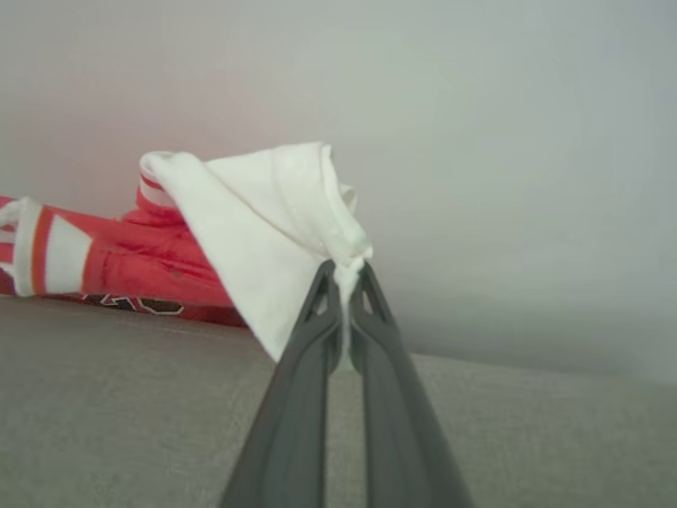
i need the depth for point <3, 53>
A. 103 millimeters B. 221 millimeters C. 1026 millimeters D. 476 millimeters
B
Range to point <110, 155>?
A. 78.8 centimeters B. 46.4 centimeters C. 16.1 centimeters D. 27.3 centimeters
D
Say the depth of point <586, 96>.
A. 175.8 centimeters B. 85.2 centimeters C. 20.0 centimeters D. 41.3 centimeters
C
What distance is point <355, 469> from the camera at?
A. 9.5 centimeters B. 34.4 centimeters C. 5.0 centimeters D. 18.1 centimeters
D
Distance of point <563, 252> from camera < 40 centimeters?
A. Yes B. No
A
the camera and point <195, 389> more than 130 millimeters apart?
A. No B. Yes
B
